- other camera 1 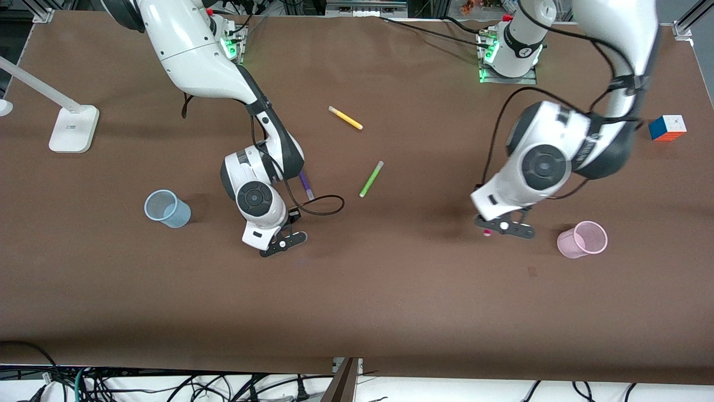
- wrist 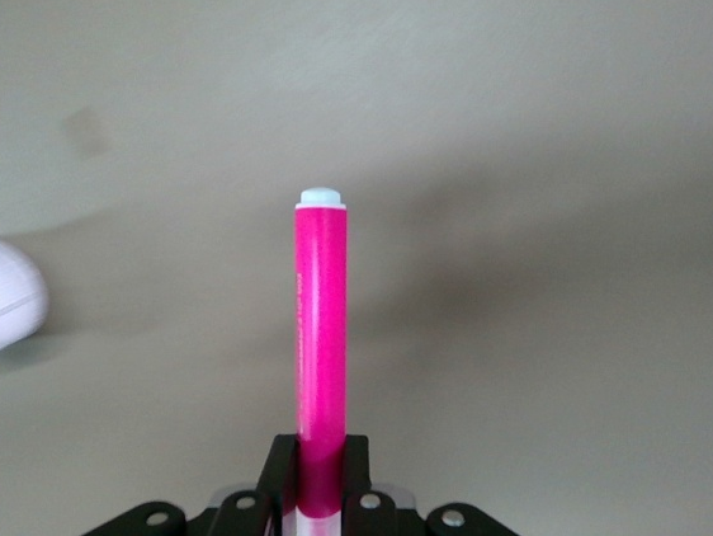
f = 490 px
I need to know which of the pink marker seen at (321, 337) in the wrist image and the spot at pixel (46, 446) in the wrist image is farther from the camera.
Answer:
the spot at pixel (46, 446) in the wrist image
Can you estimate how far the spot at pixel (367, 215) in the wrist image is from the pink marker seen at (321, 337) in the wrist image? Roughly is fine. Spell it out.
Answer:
eighteen centimetres
